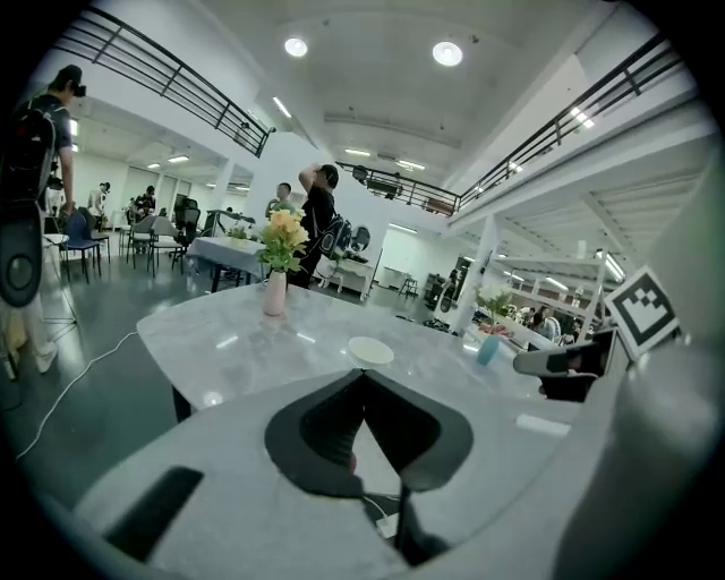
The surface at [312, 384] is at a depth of 0.3 meters.
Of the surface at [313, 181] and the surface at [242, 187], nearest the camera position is the surface at [313, 181].
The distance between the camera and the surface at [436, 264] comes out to 5.4 meters.
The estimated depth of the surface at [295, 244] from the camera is 0.5 meters.
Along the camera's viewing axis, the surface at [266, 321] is 0.4 meters out.
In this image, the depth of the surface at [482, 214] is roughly 2.9 meters.
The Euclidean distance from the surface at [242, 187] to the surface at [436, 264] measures 6.3 meters.
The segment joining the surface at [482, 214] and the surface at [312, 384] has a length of 4.0 meters.
